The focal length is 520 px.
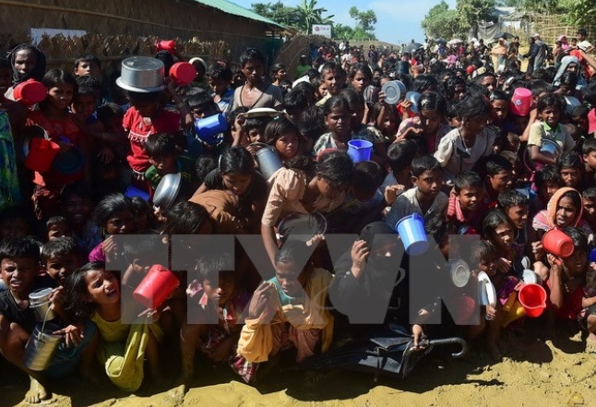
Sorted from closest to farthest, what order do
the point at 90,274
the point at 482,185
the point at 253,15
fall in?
1. the point at 90,274
2. the point at 482,185
3. the point at 253,15

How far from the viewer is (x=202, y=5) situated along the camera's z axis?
1175 centimetres

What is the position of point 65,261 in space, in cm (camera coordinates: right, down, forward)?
(-124, 31, 275)

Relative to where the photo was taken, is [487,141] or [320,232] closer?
[320,232]

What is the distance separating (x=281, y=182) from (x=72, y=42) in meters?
4.48

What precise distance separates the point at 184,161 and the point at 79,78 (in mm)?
1296

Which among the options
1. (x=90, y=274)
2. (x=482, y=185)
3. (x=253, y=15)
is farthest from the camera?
(x=253, y=15)

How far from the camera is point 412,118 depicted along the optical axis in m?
4.23

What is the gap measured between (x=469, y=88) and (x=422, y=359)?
12.6ft

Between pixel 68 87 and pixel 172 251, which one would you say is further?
pixel 68 87

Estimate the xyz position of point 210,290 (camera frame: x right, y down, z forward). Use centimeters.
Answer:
(-44, 44, 265)

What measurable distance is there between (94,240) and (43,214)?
525mm

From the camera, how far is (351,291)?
2.72 meters

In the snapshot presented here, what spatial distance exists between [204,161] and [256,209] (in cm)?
61

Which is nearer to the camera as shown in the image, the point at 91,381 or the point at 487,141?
the point at 91,381

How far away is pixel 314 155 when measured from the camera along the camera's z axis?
12.4 ft

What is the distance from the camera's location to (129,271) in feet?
8.95

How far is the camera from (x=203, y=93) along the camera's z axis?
4.29m

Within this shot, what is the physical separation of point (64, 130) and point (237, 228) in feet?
4.76

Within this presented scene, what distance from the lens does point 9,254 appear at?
103 inches

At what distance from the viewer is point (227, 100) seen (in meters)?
4.97

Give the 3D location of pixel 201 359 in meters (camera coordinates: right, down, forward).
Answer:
(-0.56, 0.90, 3.01)

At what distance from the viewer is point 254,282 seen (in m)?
2.98
